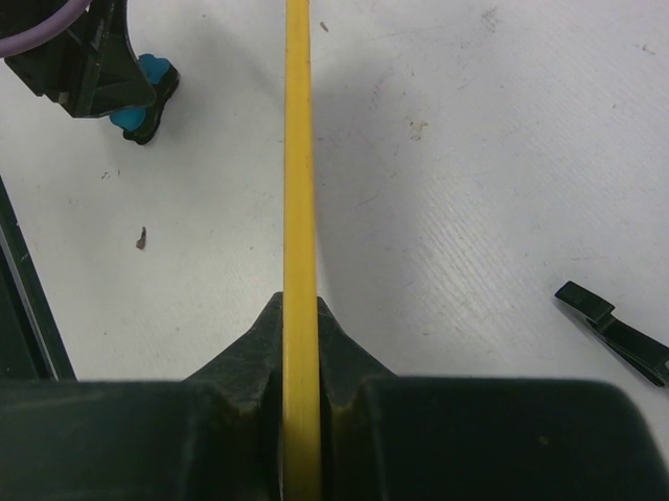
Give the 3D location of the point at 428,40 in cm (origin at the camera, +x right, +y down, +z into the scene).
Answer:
(7.1, -16.0, 34.9)

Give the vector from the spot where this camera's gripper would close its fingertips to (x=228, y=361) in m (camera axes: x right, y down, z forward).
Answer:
(-0.009, 0.004, -0.060)

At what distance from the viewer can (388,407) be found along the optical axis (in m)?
0.038

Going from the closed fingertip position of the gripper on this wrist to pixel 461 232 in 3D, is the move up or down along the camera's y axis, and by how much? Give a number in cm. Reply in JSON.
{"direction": "up", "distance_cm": 3.0}

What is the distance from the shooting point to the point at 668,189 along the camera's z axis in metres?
0.287

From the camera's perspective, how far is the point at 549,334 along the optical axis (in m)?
0.289

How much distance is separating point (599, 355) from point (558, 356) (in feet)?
0.073

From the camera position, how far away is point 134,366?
36.2 cm

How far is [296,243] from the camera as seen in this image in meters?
0.086

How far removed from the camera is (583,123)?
1.010ft

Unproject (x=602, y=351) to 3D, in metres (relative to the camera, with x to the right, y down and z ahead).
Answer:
(0.160, 0.060, 0.280)

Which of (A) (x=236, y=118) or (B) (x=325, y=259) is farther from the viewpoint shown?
(A) (x=236, y=118)

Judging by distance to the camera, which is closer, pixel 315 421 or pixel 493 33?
pixel 315 421

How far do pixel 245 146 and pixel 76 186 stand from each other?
0.585 feet

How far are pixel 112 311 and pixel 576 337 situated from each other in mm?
352

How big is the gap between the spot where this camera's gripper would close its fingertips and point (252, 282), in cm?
20.7

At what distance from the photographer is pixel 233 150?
377mm

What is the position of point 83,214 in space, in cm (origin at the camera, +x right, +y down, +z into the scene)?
(-23.5, -3.4, 40.8)

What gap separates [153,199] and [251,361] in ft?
1.113

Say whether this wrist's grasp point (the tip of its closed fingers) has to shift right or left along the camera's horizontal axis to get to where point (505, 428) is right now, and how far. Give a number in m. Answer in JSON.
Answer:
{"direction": "right", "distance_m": 0.024}

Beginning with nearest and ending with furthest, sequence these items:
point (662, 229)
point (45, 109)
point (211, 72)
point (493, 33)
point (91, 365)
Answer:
point (662, 229) < point (493, 33) < point (91, 365) < point (211, 72) < point (45, 109)

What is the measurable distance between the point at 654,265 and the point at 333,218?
0.204m

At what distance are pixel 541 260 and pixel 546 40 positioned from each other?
0.157 meters

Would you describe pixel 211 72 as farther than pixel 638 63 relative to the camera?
Yes

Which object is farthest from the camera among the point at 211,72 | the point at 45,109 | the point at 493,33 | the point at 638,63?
the point at 45,109

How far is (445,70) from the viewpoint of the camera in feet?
1.116

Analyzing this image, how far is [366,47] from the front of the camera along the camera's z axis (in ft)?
1.188
